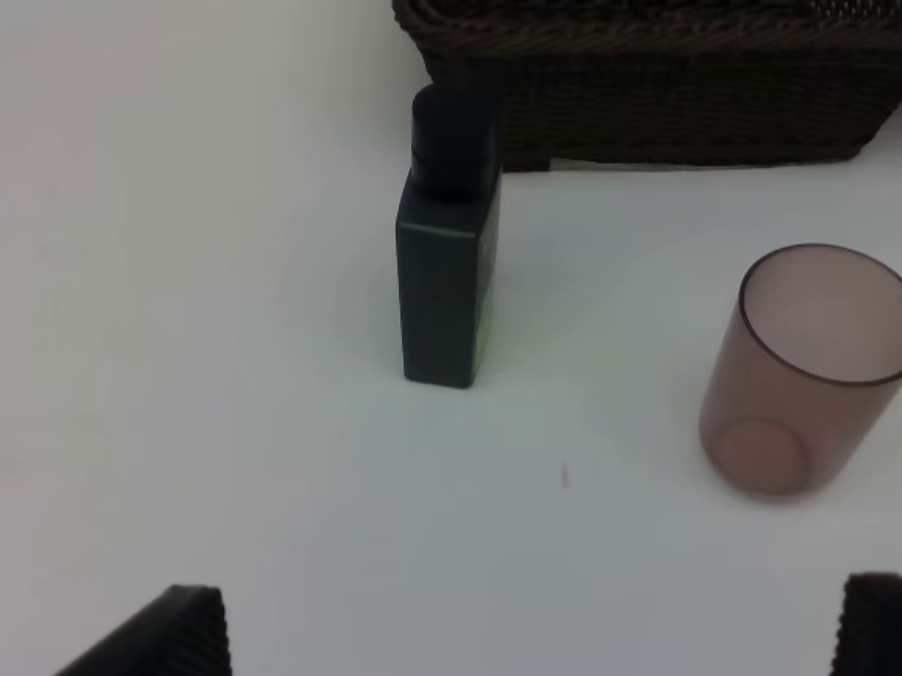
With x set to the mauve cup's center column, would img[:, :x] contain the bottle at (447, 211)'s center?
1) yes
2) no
1
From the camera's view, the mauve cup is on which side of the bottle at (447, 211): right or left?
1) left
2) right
2
